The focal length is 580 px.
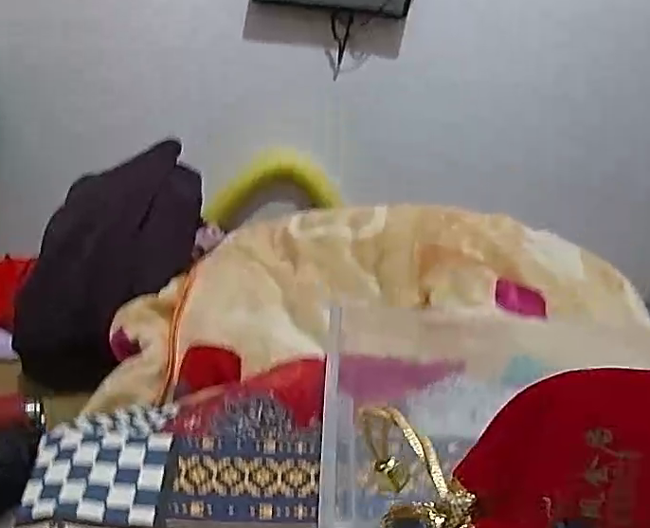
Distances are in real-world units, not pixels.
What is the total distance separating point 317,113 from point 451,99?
36.1 centimetres

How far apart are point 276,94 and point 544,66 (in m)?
0.73

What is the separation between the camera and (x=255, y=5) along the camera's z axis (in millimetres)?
1442

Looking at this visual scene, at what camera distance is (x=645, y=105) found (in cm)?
154.0

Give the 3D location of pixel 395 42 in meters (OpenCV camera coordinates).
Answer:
(0.154, -0.599, 1.489)

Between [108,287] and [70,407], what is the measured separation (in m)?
0.17

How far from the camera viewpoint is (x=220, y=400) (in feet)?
1.52

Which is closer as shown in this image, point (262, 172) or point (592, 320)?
point (592, 320)

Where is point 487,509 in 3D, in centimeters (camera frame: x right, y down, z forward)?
(3.5, 5.5, 11.8)

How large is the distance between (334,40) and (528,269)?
0.93 m

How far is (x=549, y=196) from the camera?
1649mm

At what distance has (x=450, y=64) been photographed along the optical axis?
4.958 feet

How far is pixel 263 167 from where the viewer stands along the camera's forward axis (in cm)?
157.7

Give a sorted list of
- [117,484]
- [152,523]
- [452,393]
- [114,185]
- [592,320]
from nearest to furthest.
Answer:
[152,523]
[117,484]
[452,393]
[592,320]
[114,185]

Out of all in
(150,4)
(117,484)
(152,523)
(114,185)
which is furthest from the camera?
(150,4)

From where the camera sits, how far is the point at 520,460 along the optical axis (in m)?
0.12

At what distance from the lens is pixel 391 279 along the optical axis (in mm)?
818

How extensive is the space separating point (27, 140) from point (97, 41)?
13.14 inches

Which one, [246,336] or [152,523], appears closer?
[152,523]

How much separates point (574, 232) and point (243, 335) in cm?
133.2

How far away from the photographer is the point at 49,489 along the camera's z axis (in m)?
0.28

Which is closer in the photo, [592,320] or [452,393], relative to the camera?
[452,393]

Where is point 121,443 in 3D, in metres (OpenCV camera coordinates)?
(-0.124, 0.096, 0.317)
